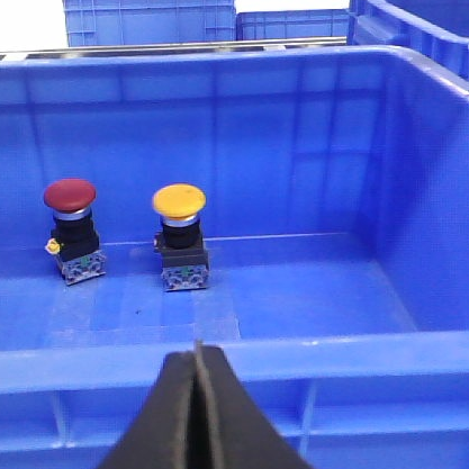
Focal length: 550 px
object width the red button seen at (69, 195) = 1.5 inches.
breadth of the yellow button seen at (177, 201) = 1.5 inches.
